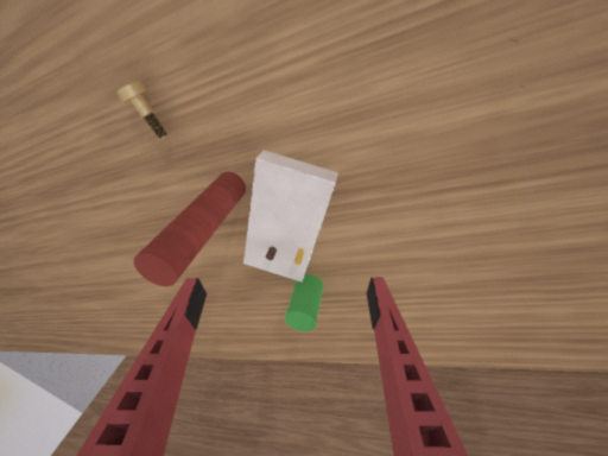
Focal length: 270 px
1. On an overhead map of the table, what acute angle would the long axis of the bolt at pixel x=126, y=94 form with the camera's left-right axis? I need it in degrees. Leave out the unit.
65
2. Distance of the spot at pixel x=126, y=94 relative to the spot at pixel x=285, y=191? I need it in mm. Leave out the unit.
106
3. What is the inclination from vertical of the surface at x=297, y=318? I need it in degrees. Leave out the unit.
90
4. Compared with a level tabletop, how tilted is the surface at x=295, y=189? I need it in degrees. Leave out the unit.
0
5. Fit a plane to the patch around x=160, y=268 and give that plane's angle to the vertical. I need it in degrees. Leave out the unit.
90
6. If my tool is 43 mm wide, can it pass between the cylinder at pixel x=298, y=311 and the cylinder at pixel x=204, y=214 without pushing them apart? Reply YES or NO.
YES
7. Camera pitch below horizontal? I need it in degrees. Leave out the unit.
52
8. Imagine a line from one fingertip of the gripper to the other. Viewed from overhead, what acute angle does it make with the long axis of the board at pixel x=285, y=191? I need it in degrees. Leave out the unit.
76
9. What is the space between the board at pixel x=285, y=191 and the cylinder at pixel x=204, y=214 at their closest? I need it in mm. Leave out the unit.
9
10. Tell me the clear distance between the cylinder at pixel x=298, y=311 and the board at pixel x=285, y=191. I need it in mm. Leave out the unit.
5
